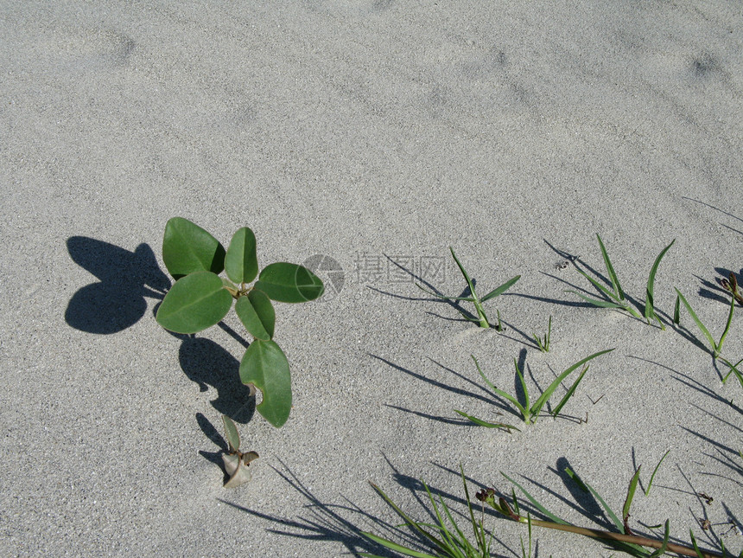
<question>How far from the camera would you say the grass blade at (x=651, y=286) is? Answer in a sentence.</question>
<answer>I'd say 61.5 cm.</answer>
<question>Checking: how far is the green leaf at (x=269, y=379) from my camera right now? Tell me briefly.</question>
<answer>54.9 cm or so.</answer>
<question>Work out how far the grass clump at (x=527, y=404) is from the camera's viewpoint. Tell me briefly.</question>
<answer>Somewhere near 56.8 cm.</answer>
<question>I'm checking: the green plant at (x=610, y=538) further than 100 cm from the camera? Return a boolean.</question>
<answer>false</answer>
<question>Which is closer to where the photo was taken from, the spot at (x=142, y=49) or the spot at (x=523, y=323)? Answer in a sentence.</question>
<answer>Pretty sure it's the spot at (x=523, y=323).</answer>
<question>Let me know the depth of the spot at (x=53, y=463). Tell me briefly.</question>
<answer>Depth: 54.9 cm.</answer>
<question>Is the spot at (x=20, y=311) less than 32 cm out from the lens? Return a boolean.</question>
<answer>false</answer>
